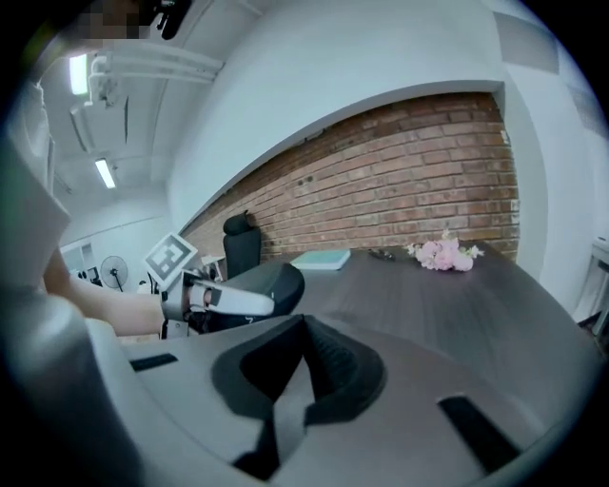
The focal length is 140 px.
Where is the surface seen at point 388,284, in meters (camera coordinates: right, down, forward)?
(0.236, 0.119, 0.369)

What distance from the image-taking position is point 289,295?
0.186m

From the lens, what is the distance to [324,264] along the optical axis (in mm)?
586

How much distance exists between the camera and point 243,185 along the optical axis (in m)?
1.150

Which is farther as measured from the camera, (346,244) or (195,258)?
(346,244)

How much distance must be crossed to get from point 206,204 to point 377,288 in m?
1.829

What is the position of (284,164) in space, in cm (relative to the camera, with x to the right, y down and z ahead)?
(-14.0, -52.2, 86.3)

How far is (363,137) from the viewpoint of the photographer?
57.8 cm

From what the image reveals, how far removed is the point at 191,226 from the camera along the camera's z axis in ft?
7.718

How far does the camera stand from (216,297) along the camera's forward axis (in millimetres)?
144

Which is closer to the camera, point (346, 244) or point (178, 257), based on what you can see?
point (178, 257)

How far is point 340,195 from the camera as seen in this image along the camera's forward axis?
730mm

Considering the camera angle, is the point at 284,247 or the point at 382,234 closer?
the point at 382,234

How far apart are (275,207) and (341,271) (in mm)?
696

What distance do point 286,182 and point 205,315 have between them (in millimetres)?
891

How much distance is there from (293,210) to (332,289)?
635 mm

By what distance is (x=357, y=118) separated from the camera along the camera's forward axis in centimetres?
55.7

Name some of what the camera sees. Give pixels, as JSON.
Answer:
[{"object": "case", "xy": [268, 282]}]
